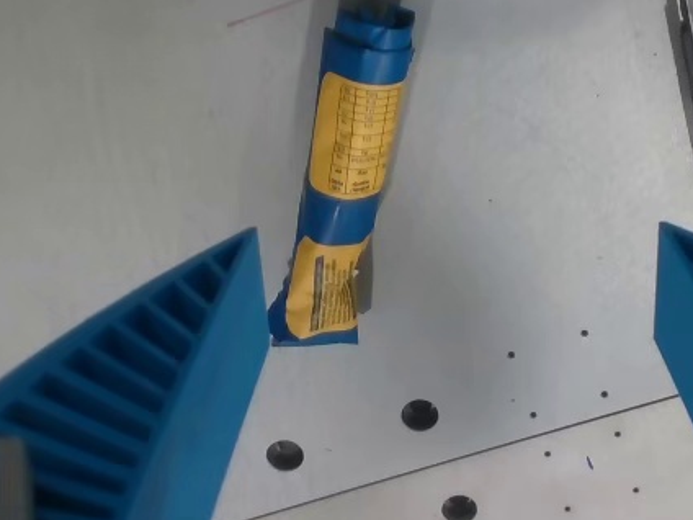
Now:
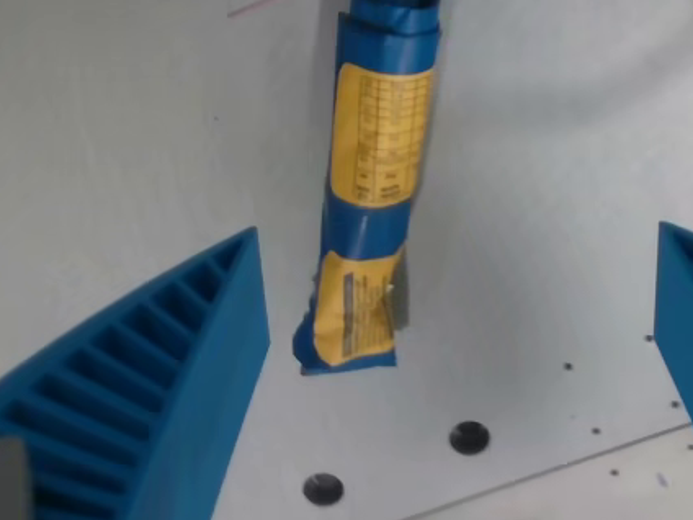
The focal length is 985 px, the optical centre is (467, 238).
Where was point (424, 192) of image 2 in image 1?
[390, 189]
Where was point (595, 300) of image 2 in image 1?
[538, 295]
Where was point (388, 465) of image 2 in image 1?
[345, 436]
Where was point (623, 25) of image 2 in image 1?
[572, 53]
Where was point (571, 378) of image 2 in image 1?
[513, 365]
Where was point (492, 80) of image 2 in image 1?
[456, 95]
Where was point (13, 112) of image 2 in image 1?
[29, 97]
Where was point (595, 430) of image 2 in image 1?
[533, 414]
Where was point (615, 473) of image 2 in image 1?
[548, 454]
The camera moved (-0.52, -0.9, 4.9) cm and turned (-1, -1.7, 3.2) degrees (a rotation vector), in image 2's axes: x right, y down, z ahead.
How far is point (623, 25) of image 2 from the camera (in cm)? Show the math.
Same point in image 1: (572, 53)
Lens distortion: small
With the camera's turn undone = (572, 53) rotated by (1, 1.7, -3.2) degrees = (591, 28)
Parallax in x = 591 - 623 = -32 px
Pixels from centre = 591 - 467 = 124 px
Depth = (focal length × move right - pixels from centre × move ahead) / parallax = (985 × (-0.52) - 124 × 4.9) / (-32) = (-512.2 - 607.6) / (-32) = -1119.8 / (-32) = 35.0 cm
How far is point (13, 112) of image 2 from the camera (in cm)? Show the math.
Same point in image 1: (29, 97)
Lens distortion: small
With the camera's turn undone = (29, 97) rotated by (1, 1.7, -3.2) degrees = (55, 105)
Parallax in x = 55 - 13 = 42 px
Pixels from centre = 55 - 467 = -412 px
Depth = (focal length × move right - pixels from centre × move ahead) / parallax = (985 × (-0.52) - (-412) × 4.9) / 42 = (-512.2 - (-2018.8)) / 42 = 1506.6 / 42 = 35.9 cm
